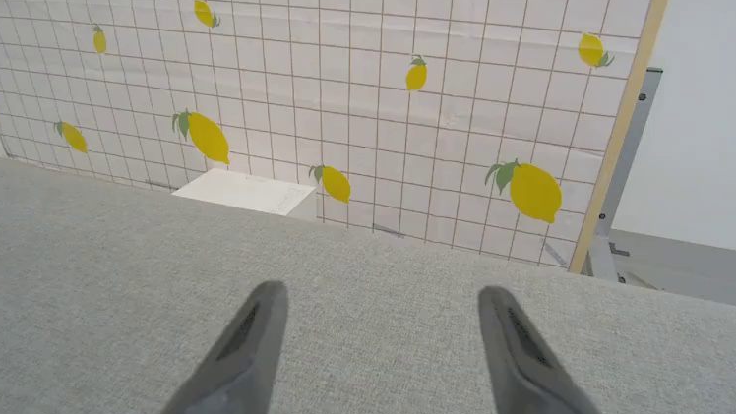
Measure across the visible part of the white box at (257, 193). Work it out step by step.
Actual size ≈ 23.5 cm
Edge pixels: (190, 181), (313, 203)
Apparent size = √((313 - 190)² + (203 - 181)²) = 125 px
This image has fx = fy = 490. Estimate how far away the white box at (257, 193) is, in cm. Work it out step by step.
Distance = focal length · actual size / apparent size = 490 · 23.5 / 125 = 92.1 cm
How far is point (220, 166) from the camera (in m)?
0.929
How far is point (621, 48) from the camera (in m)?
0.618
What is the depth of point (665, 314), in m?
0.253
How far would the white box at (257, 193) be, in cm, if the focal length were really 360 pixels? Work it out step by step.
Distance = focal length · actual size / apparent size = 360 · 23.5 / 125 = 67.7 cm
